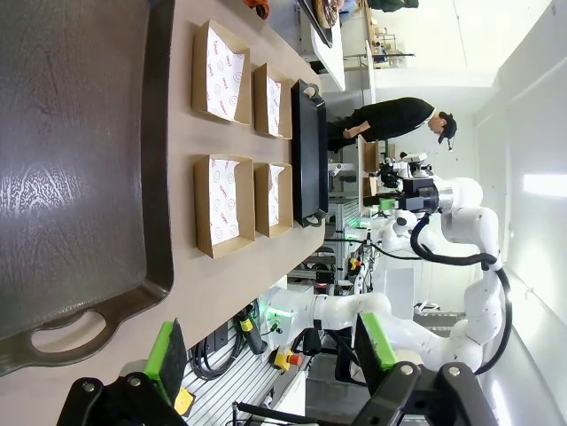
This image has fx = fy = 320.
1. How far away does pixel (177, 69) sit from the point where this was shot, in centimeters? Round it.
38 cm.
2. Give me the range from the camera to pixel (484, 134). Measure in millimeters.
3415 mm.
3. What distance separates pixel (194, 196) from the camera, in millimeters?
435 mm.
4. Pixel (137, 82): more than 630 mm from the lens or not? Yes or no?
No.
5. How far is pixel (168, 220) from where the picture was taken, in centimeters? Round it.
34 cm.
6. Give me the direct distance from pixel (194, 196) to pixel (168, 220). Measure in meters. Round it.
0.10 m.
